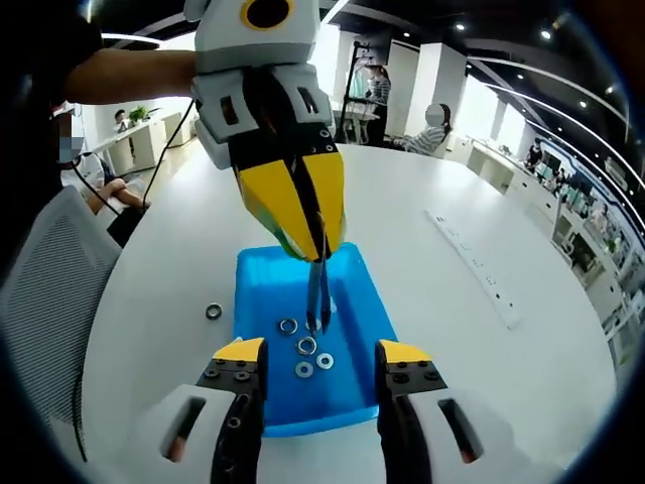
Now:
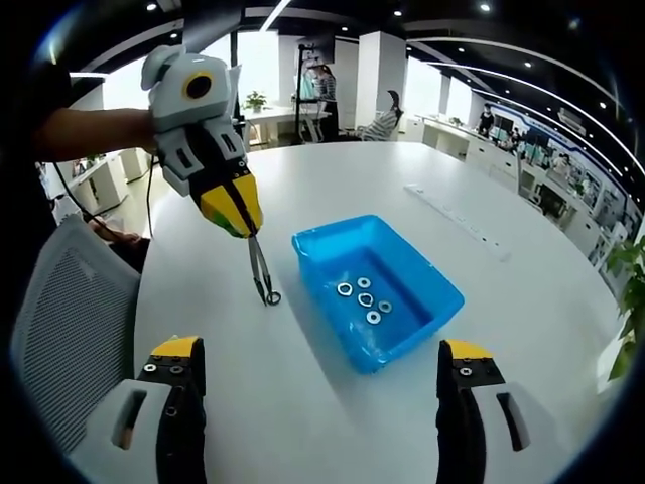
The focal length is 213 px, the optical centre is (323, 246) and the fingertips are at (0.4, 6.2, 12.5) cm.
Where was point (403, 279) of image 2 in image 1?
[362, 332]
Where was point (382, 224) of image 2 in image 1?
[358, 258]
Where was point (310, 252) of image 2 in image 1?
[263, 272]
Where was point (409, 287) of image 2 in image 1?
[365, 345]
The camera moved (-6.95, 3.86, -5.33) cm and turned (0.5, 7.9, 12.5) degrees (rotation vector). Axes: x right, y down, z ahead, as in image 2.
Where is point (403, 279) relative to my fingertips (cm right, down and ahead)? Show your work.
Match in image 1: (362, 332)
Lens distortion: small
Without the rotation = (362, 332) rotated by (-0.5, -7.9, -12.5) degrees = (350, 325)
Shift in x = 350 − 403 = -53 px
Pixels from centre = 350 − 323 = 27 px
Depth = (focal length × move right − pixels from centre × move ahead) / shift = (213 × (-6.95) − 27 × (-5.33)) / (-53) = (-1480.35 − (-143.91)) / (-53) = -1336.44 / (-53) = 25.2 cm
Right of the camera ≈ 10.1 cm
Down from the camera ≈ 4.2 cm
From the fingertips = (right, down, depth) − fingertips = (10.1, 4.2, 25.2) − (0.4, 6.2, 12.5) = (9.7, -2.0, 12.7) cm
Would the fingertips close on that exact spot? no
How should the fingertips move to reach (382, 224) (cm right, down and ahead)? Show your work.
Match in image 1: (358, 258)
Lens distortion: small
Without the rotation = (358, 258) rotated by (-0.5, -7.9, -12.5) degrees = (330, 255)
Shift in x = 330 − 382 = -52 px
Pixels from centre = 330 − 323 = 7 px
Depth = (focal length × move right − pixels from centre × move ahead) / shift = (213 × (-6.95) − 7 × (-5.33)) / (-52) = (-1480.35 − (-37.31)) / (-52) = -1443.04 / (-52) = 27.8 cm
Right of the camera ≈ 7.9 cm
Down from the camera ≈ -3.0 cm
From the fingertips = (right, down, depth) − fingertips = (7.9, -3.0, 27.8) − (0.4, 6.2, 12.5) = (7.5, -9.2, 15.3) cm
Would the fingertips close on that exact spot? no
